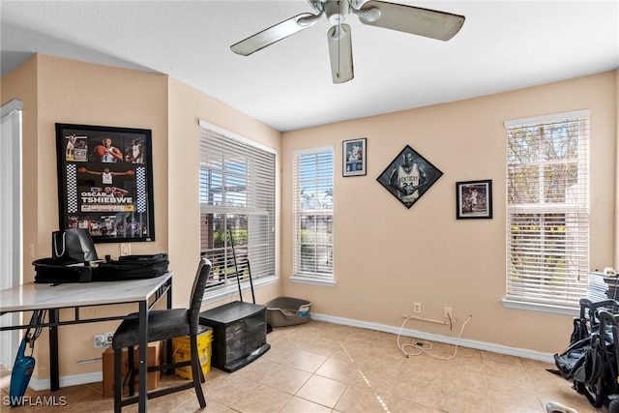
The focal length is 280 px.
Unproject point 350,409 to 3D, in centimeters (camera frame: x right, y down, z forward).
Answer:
(28, 141, 194)

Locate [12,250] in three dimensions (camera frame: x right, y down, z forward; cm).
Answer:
(-245, 36, 231)

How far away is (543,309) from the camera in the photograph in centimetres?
258

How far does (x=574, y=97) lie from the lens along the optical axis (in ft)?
8.25

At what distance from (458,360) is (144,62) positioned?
12.4 feet

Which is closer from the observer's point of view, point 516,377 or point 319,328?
point 516,377

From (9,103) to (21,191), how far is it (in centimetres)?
79

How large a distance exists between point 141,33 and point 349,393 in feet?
9.77

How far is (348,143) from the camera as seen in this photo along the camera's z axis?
3.59m

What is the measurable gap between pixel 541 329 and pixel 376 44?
114 inches

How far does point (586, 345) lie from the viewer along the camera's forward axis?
2125 mm

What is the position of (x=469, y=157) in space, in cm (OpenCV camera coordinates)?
(167, -51, 293)

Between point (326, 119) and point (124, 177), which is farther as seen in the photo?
point (326, 119)

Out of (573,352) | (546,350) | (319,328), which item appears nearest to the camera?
(573,352)

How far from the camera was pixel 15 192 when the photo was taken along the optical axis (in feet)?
7.51

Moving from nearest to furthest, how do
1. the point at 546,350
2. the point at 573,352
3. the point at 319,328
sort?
the point at 573,352
the point at 546,350
the point at 319,328

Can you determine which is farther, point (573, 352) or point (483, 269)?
point (483, 269)

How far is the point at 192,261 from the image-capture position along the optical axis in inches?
108

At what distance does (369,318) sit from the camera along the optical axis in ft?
11.2

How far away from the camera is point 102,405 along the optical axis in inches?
77.0

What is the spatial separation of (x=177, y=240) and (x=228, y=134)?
1.29m

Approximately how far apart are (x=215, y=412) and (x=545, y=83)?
3.88 meters

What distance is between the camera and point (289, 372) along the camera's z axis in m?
2.42
